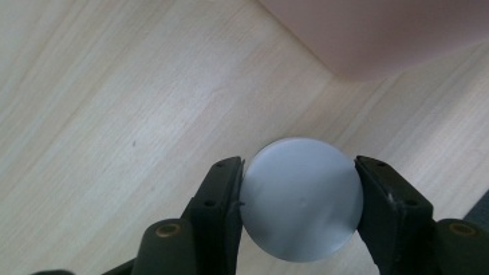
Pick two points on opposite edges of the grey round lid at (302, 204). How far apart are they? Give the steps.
Physical size ~ 4.0 cm
Endpoints: (302, 138), (302, 262)
Apparent size = 262 - 138 = 124 px
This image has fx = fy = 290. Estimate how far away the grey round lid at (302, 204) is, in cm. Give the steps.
Depth = focal length * physical size / apparent size = 290 * 4.0 / 124 = 9.4 cm
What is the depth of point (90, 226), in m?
0.147
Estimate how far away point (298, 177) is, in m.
0.093
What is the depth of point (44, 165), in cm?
14.1
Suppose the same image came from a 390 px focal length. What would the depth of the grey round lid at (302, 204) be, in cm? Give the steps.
Depth = focal length * physical size / apparent size = 390 * 4.0 / 124 = 12.6 cm
